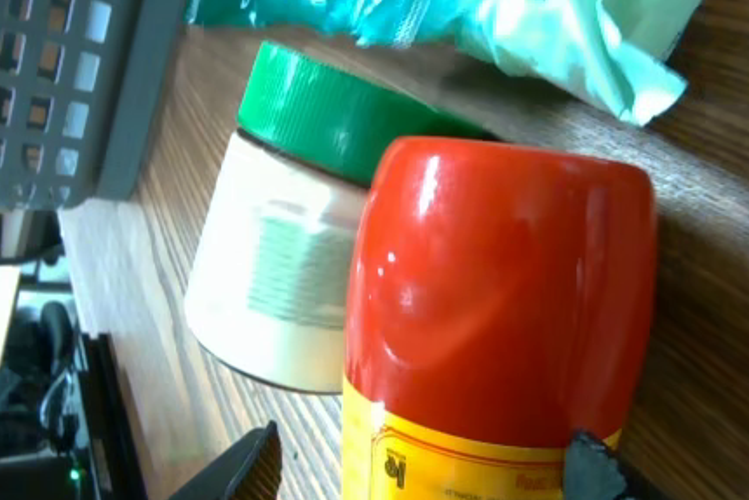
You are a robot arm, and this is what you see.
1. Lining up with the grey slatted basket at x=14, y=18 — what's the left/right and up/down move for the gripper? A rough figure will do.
left by 26 centimetres and up by 6 centimetres
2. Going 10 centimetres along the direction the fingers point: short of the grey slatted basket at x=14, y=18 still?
yes
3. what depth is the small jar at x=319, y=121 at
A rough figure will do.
around 13 centimetres
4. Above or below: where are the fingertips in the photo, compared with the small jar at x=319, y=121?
below
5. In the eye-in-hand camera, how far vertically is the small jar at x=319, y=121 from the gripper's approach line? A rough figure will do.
up by 4 centimetres
